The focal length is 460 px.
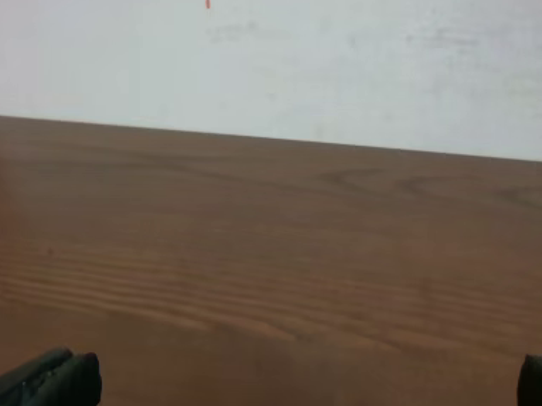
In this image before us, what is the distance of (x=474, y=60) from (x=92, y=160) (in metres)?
0.471

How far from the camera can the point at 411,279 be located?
0.375 m

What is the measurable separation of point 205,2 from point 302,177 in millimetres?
242

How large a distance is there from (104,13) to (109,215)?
286 mm

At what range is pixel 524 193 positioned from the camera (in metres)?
0.498

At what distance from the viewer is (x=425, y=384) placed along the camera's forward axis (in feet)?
0.937

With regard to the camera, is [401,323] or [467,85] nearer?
[401,323]

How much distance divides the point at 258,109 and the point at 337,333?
0.369m

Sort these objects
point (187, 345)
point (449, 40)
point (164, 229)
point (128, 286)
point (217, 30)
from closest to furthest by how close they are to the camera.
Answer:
point (187, 345) → point (128, 286) → point (164, 229) → point (449, 40) → point (217, 30)

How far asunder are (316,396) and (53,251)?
0.266 meters

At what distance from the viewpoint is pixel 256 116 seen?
0.622m

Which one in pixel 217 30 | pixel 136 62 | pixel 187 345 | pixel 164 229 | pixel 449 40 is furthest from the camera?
pixel 136 62

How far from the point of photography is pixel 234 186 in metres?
0.517

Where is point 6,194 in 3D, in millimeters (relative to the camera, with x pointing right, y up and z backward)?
(-273, 9, -503)

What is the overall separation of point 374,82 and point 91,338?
426 millimetres

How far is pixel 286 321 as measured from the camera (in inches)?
13.24

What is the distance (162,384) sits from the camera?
0.961ft

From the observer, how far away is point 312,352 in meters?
0.310

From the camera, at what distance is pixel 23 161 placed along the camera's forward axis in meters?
0.570

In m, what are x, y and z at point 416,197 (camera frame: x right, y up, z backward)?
(0.161, 0.006, -0.493)

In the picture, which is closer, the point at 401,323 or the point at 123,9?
the point at 401,323

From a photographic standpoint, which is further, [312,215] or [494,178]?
[494,178]

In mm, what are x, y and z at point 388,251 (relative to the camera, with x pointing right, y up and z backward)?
(107, -44, -409)
